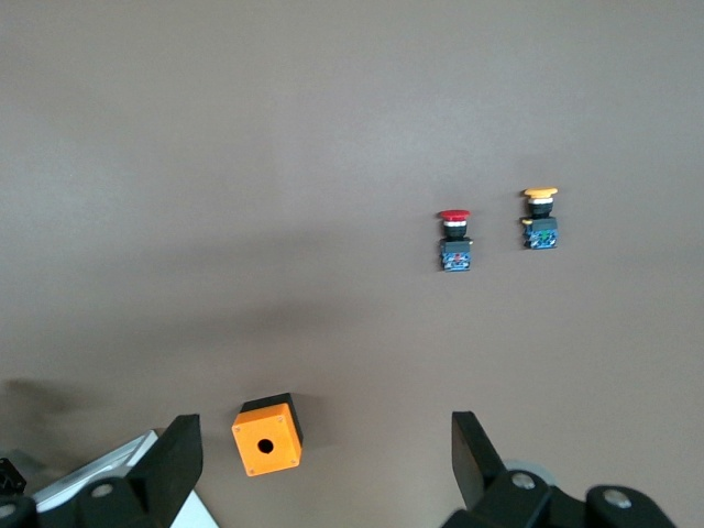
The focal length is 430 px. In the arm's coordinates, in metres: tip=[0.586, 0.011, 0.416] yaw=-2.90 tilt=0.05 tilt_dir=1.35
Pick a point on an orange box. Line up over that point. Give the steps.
Orange box: pixel (267, 433)
Spot straight below the gripper: (350, 259)
Gap right in the image ≈ -0.111 m
Gap up in the image ≈ -0.221 m
Image right, in the arm's axes = (cos(yaw), sin(yaw)) = (cos(-2.90), sin(-2.90)) = (-0.971, -0.239)
Image up, in the arm's axes = (-sin(yaw), cos(yaw)) = (0.239, -0.971)
Move = gap right × image right + gap up × image up = -0.111 × (-0.971, -0.239) + (-0.221) × (0.239, -0.971) = (0.055, 0.241) m
Goal = tip + move = (0.586, 0.011) + (0.055, 0.241) = (0.641, 0.252) m
Length of the move = √(0.055² + 0.241²) = 0.247 m
Lined up already (within 0.02 m)? 0.247 ≥ 0.02, so no
